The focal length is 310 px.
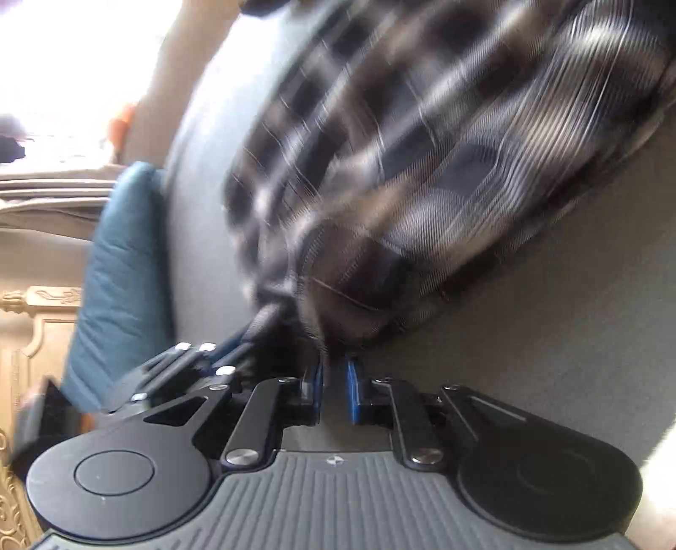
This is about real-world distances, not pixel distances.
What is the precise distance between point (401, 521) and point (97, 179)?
1551mm

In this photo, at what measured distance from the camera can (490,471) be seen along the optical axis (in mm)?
47

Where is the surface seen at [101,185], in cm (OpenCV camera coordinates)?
(-101.3, -44.5, 103.3)

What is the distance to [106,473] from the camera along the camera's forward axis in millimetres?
41

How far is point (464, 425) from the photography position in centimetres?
6.5

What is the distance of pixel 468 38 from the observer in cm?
9.3

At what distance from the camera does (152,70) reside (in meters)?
0.913

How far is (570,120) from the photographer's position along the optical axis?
0.070 meters

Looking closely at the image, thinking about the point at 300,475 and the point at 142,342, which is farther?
the point at 142,342

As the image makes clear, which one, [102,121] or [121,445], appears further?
[102,121]

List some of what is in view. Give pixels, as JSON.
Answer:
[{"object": "teal pillow", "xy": [123, 262]}, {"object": "plaid garment", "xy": [444, 178]}, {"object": "carved wooden headboard", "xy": [38, 338]}]

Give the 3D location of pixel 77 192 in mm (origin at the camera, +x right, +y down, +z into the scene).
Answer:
(-1070, -399, 935)

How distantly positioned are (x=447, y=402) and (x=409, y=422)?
1.6 cm

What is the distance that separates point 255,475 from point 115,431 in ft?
0.121

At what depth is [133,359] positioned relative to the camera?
0.443 metres

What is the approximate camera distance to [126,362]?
0.433m
